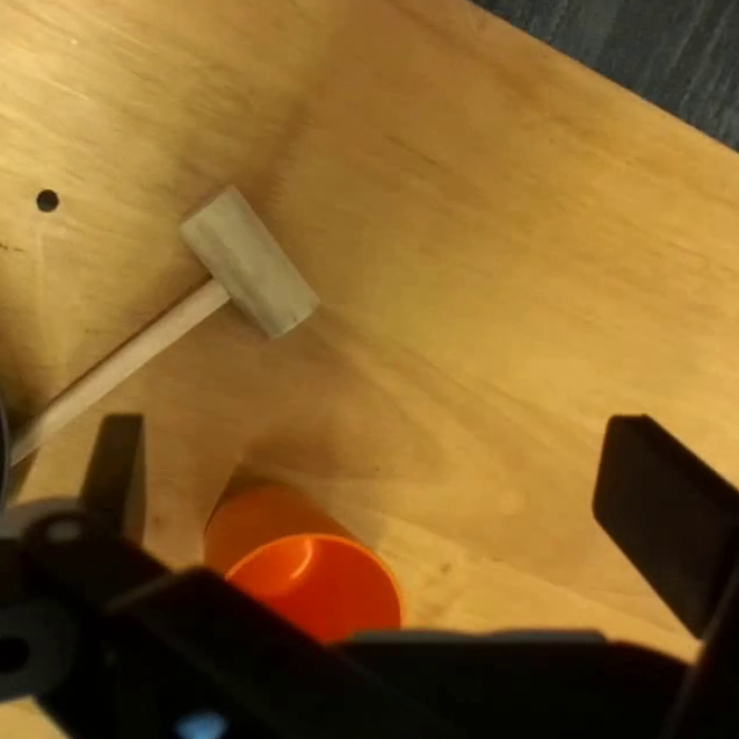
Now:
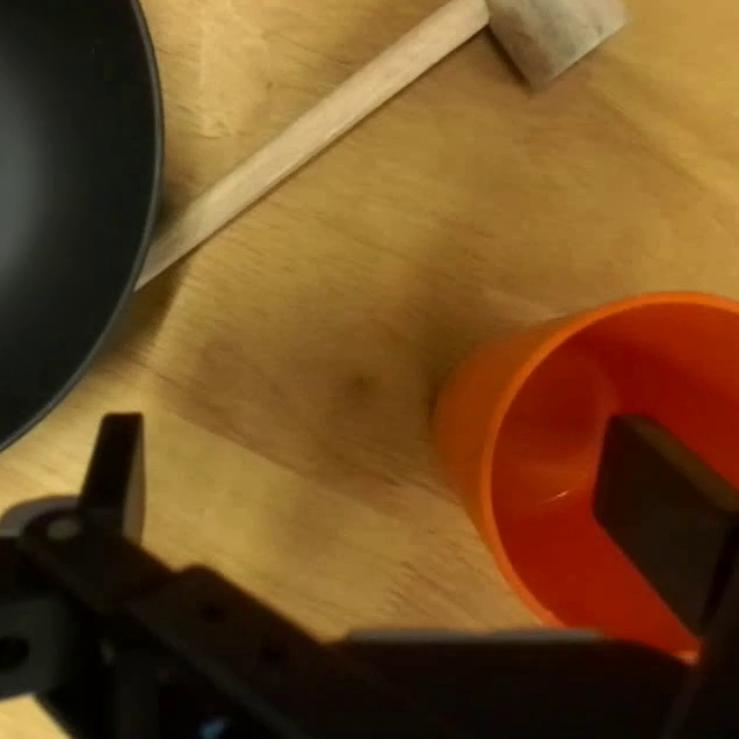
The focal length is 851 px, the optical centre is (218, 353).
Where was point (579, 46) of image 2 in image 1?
[282, 328]
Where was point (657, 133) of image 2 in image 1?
[347, 353]
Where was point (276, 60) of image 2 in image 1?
[91, 314]
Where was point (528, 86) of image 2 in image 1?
[262, 325]
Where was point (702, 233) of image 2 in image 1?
[376, 414]
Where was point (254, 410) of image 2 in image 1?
hidden
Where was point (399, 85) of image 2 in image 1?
[173, 340]
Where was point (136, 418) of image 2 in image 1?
on the gripper
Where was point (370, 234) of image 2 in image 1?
[160, 425]
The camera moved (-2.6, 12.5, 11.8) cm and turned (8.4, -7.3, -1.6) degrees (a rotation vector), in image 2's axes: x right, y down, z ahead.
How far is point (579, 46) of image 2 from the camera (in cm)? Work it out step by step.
In image 1: (282, 328)
Lens distortion: small
With the camera's turn undone = (282, 328) rotated by (-8.4, 7.3, 1.6) degrees = (393, 457)
Parallax in y = 457 - 46 = 411 px
Pixels from centre = 457 - 353 = 104 px
Depth = (focal length * move down - pixels from centre * move ahead) / parallax = (851 * 12.5 - 104 * 11.8) / 411 = (10637.5 - 1227.2) / 411 = 9410.3 / 411 = 22.9 cm
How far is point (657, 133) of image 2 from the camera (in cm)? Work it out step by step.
In image 1: (347, 353)
Lens distortion: small
With the camera's turn undone = (347, 353) rotated by (-8.4, 7.3, 1.6) degrees = (461, 486)
Parallax in y = 486 - 133 = 353 px
Pixels from centre = 486 - 353 = 133 px
Depth = (focal length * move down - pixels from centre * move ahead) / parallax = (851 * 12.5 - 133 * 11.8) / 353 = (10637.5 - 1569.4) / 353 = 9068.1 / 353 = 25.7 cm
